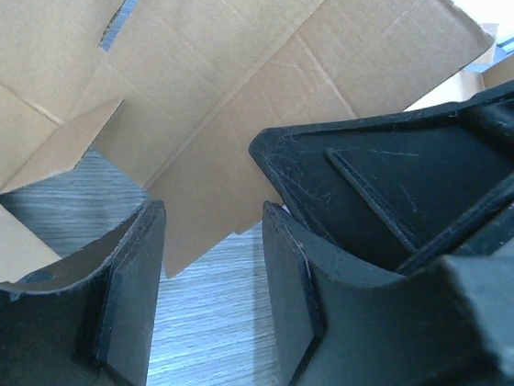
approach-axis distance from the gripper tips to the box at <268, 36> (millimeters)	61
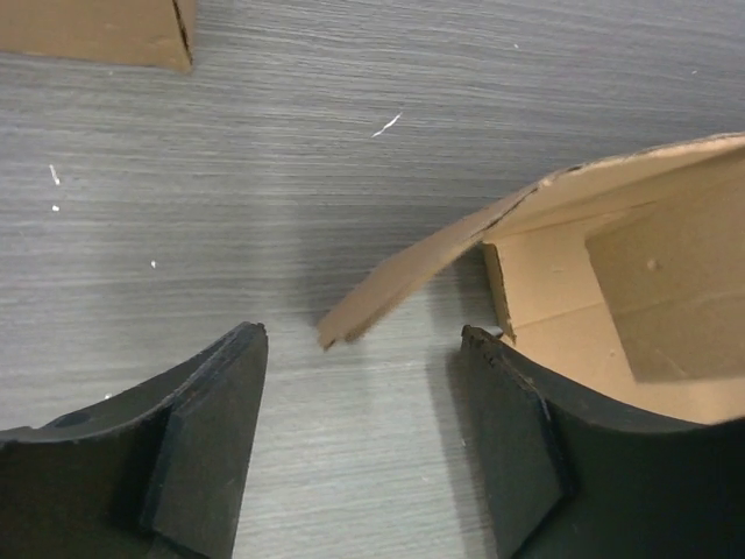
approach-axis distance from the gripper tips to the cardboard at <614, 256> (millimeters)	111
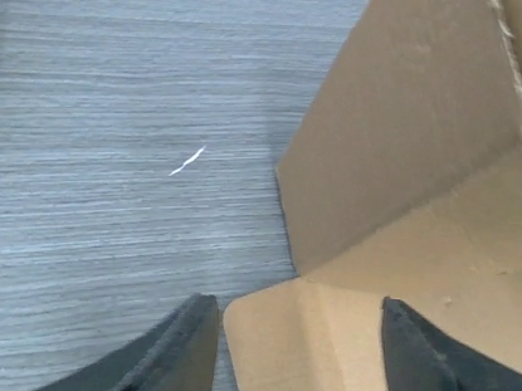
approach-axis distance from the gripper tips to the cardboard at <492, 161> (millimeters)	6
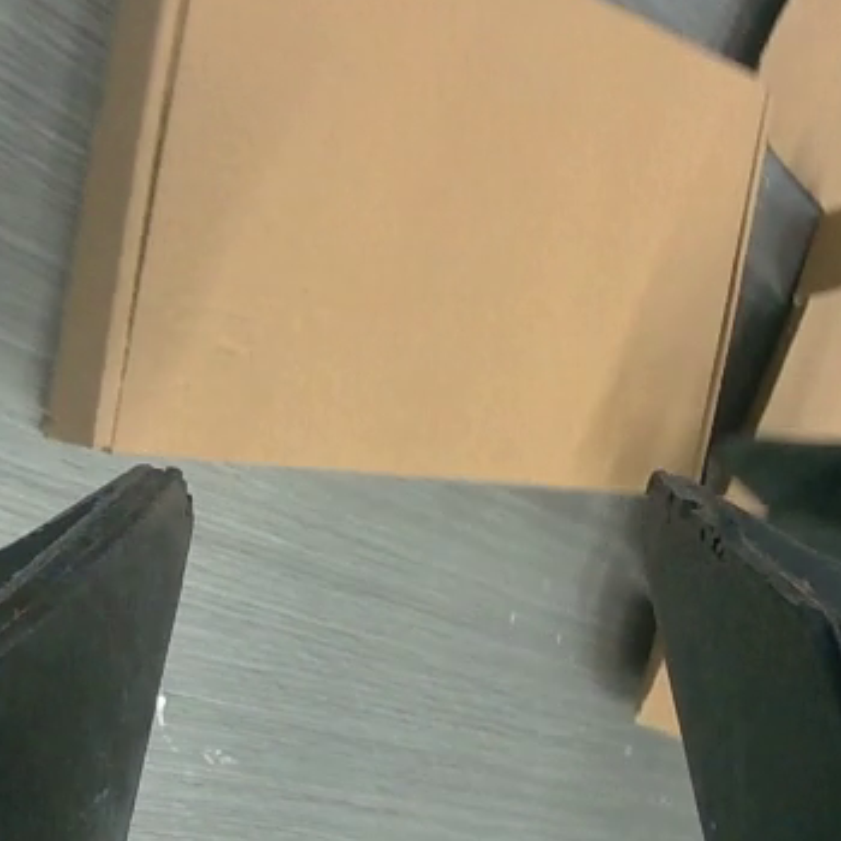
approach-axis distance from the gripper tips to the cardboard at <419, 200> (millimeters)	162
